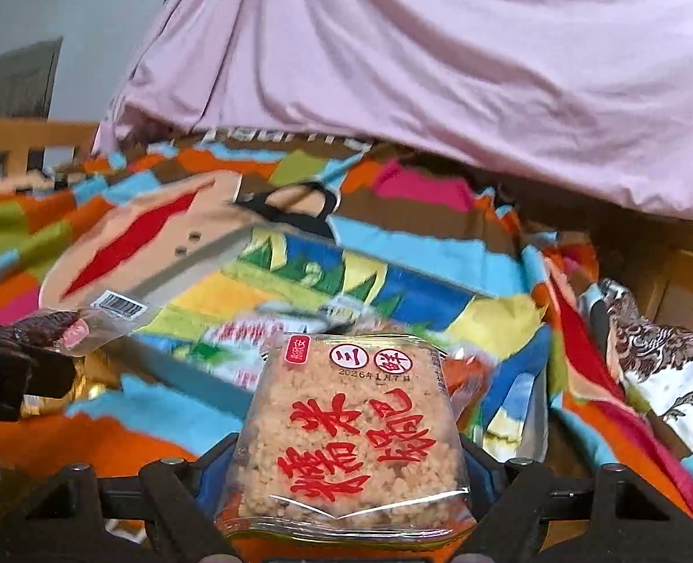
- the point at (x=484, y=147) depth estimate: 62.0 centimetres
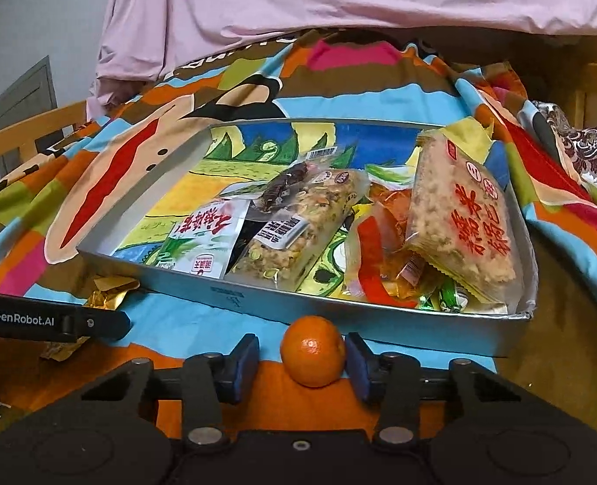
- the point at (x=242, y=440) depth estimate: 5.3 centimetres
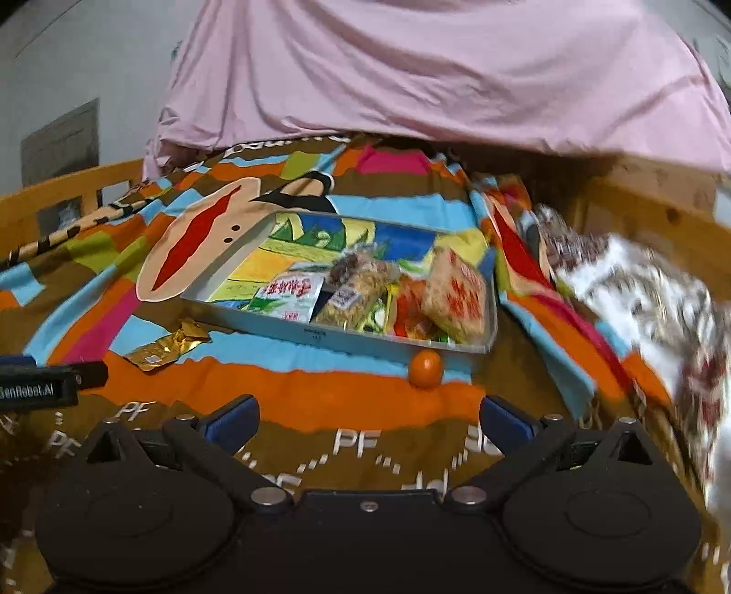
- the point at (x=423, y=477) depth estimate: 19.5 centimetres
